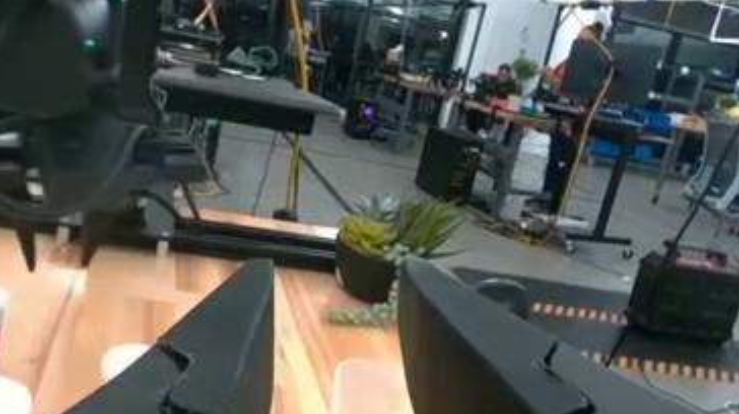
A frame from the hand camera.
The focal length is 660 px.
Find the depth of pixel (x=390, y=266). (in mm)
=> 675 millimetres
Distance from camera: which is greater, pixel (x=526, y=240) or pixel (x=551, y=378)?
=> pixel (x=526, y=240)
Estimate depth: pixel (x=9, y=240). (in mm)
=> 595 millimetres
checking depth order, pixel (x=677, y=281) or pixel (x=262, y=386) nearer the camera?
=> pixel (x=262, y=386)
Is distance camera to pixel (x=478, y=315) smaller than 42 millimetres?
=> no
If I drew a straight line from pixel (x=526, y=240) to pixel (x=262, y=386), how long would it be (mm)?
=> 4401 millimetres
